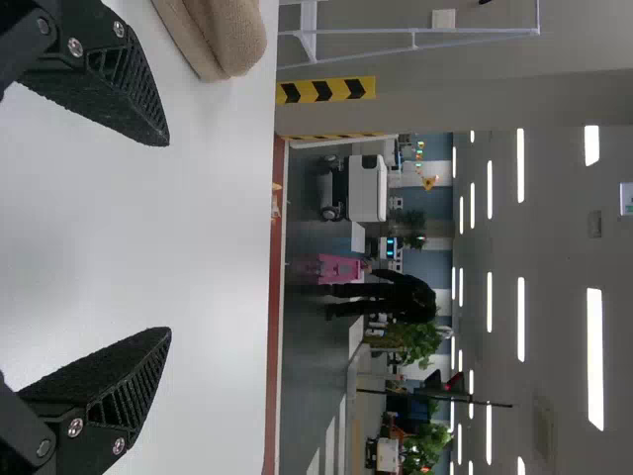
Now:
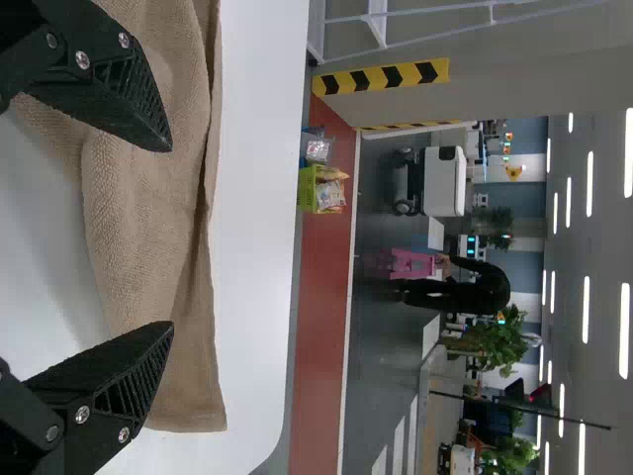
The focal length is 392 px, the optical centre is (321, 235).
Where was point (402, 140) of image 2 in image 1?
[328, 148]
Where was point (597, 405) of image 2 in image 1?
[500, 386]
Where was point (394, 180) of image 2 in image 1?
[319, 187]
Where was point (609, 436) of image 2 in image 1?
[511, 413]
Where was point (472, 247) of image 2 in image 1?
[391, 249]
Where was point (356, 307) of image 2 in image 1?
[288, 314]
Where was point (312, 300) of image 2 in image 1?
hidden
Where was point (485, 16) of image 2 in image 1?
[408, 41]
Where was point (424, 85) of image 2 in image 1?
[353, 101]
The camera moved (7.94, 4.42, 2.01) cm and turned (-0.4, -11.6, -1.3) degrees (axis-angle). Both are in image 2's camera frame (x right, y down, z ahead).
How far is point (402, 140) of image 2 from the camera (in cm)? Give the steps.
Match in image 1: (328, 148)
Lens distortion: small
Corrected for the turn = (328, 148) rotated by (0.4, 11.6, 1.3) degrees = (411, 144)
Disparity in x = 411 - 402 = 9 px, too small to triangulate
Depth ~ 448.4 cm
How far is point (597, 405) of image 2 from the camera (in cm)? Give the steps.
Match in image 1: (500, 386)
Lens distortion: small
Corrected for the turn = (500, 386) rotated by (0.4, 11.6, 1.3) degrees = (602, 407)
Disparity in x = 602 - 597 = 5 px, too small to triangulate
Depth ~ 618.8 cm
